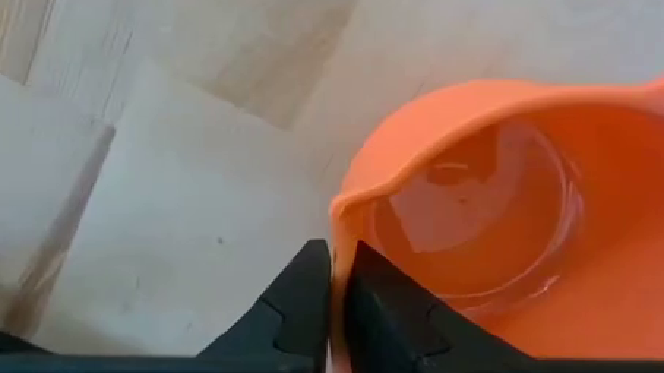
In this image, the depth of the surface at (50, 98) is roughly 0.129 m.
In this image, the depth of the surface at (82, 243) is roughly 0.144 m.
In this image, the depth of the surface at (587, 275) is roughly 0.136 m.
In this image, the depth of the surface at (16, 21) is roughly 0.121 m.
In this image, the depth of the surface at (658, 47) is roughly 0.132 m.
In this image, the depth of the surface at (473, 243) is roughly 0.145 m.
